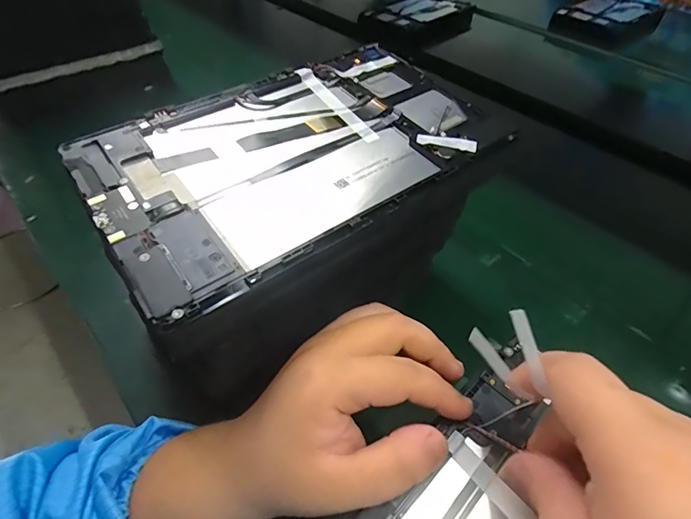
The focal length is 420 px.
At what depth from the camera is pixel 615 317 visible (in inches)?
16.05

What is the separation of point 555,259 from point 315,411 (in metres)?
0.375

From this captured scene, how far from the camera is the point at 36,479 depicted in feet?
0.791

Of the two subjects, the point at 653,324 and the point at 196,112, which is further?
the point at 653,324

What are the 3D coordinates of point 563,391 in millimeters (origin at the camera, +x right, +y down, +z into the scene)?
(73, 44, 140)

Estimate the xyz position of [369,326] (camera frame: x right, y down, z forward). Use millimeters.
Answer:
(11, 32, 201)

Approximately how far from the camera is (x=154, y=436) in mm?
254

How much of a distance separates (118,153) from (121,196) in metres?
0.034

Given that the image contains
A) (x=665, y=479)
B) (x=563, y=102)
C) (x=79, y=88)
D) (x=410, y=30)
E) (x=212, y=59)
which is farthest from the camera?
(x=563, y=102)

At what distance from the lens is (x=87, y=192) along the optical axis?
213 mm

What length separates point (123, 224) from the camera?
0.202m

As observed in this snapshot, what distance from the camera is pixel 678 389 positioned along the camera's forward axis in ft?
1.143

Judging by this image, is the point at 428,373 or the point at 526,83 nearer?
the point at 428,373

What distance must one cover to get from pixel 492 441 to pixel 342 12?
145.6 centimetres

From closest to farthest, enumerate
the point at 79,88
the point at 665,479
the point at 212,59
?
1. the point at 665,479
2. the point at 79,88
3. the point at 212,59

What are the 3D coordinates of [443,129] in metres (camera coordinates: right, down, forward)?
(0.062, -0.082, 0.266)

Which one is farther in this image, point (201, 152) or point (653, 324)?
point (653, 324)

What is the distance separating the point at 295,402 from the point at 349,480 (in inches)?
1.50

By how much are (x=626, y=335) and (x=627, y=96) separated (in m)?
1.257

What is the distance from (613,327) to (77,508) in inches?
17.23

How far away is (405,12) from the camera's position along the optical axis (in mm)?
948

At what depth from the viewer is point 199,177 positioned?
228 mm

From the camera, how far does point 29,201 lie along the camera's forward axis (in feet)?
1.894
